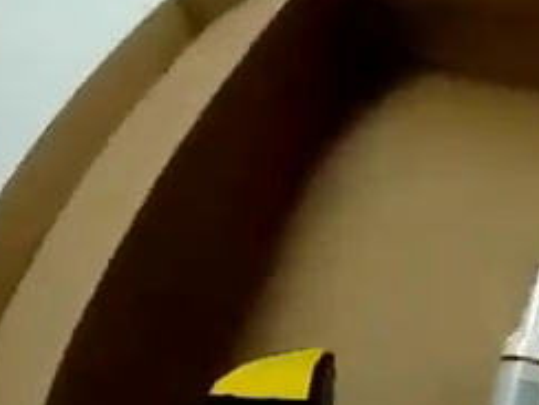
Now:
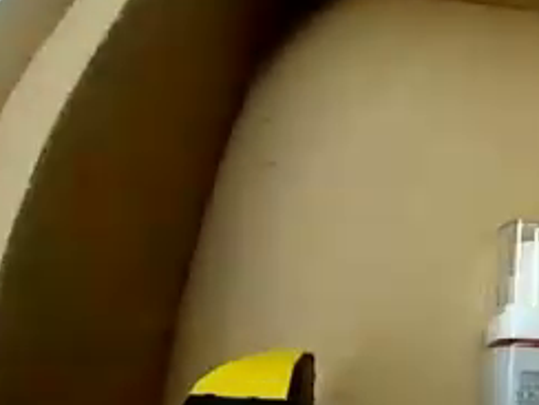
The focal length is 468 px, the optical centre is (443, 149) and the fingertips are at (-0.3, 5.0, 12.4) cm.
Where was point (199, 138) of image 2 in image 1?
[281, 187]
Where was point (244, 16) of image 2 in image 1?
[321, 90]
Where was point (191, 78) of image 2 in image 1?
[278, 140]
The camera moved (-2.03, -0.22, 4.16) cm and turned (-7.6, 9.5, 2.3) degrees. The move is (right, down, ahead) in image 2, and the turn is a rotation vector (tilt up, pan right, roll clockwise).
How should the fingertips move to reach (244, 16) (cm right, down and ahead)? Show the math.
In image 1: (321, 90)
Lens distortion: too large to triangulate
Depth ≈ 18.1 cm
Right of the camera ≈ -8.5 cm
Down from the camera ≈ -5.6 cm
From the fingertips = (right, down, depth) − fingertips = (-8.5, -5.6, 18.1) − (-0.3, 5.0, 12.4) = (-8.2, -10.6, 5.7) cm
Would closing now pinch that exact spot? no
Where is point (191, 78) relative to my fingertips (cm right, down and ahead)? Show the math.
In image 1: (278, 140)
Lens distortion: too large to triangulate
Depth ≈ 14.7 cm
Right of the camera ≈ -8.9 cm
Down from the camera ≈ -2.5 cm
From the fingertips = (right, down, depth) − fingertips = (-8.9, -2.5, 14.7) − (-0.3, 5.0, 12.4) = (-8.6, -7.5, 2.3) cm
Would closing now pinch that exact spot? no
